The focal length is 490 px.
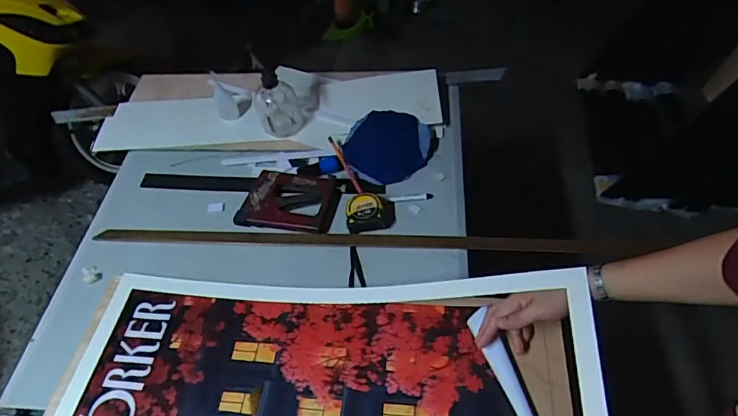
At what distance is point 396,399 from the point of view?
0.679m

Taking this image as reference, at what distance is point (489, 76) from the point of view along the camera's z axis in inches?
45.24

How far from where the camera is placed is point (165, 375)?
2.364ft

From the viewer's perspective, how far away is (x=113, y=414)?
0.691m

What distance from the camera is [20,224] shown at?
72.45 inches

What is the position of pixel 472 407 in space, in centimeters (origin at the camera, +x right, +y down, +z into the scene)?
(14.1, 27.1, 66.2)

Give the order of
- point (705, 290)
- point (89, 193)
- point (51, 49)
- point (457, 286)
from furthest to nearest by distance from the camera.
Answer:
point (89, 193) → point (51, 49) → point (457, 286) → point (705, 290)

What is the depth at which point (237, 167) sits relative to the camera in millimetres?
980

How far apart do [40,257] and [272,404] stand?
4.796 feet

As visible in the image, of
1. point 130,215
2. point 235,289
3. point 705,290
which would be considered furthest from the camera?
point 130,215

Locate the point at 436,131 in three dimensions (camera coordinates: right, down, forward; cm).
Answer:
(13.6, -15.4, 98.7)

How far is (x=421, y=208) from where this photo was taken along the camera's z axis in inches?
35.08

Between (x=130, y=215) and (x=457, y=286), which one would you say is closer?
(x=457, y=286)

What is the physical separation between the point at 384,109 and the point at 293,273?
40.2 centimetres

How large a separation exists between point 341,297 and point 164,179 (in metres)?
0.474

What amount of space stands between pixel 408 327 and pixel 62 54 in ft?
4.678

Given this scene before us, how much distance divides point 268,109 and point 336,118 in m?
0.142

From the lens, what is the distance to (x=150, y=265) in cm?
84.0

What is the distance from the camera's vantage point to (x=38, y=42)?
1441 millimetres

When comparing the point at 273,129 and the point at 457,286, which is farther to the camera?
the point at 273,129

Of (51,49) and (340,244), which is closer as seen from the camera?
(340,244)

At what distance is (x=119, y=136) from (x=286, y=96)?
15.65 inches

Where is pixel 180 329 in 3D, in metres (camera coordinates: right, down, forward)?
(-0.297, 0.191, 0.766)
